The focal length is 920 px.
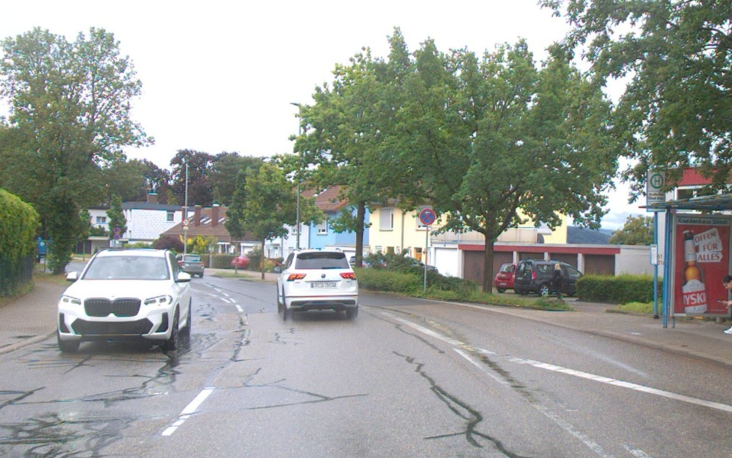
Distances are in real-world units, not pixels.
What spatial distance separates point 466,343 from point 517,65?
1724 cm

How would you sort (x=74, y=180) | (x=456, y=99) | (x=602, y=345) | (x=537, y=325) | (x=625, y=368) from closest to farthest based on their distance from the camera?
(x=625, y=368), (x=602, y=345), (x=537, y=325), (x=456, y=99), (x=74, y=180)

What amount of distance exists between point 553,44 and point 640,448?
384 inches

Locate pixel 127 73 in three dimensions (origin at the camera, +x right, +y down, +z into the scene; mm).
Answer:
(-12531, -7764, 49425)

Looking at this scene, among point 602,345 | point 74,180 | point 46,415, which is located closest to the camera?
point 46,415

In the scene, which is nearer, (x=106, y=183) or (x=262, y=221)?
(x=106, y=183)

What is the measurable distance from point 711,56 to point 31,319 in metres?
16.0

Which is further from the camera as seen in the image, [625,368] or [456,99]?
[456,99]

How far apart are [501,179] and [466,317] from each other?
46.4 feet

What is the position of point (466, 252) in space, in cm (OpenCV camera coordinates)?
(621, 136, 5642)

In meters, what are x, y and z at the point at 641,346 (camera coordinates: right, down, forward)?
(4.49, 1.82, 14.70)

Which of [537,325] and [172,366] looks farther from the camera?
[537,325]

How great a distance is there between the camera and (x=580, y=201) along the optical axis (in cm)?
3665

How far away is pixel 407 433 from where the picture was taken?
795cm

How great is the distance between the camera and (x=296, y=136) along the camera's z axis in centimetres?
4676

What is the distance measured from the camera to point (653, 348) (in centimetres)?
1431

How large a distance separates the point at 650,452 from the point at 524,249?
146 feet

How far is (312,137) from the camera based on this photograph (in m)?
40.9

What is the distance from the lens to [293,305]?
21302mm

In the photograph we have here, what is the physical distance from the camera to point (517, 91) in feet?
104

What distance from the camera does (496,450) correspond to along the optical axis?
7.20 meters

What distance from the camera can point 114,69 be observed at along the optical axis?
4986cm

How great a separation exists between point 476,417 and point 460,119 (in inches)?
908
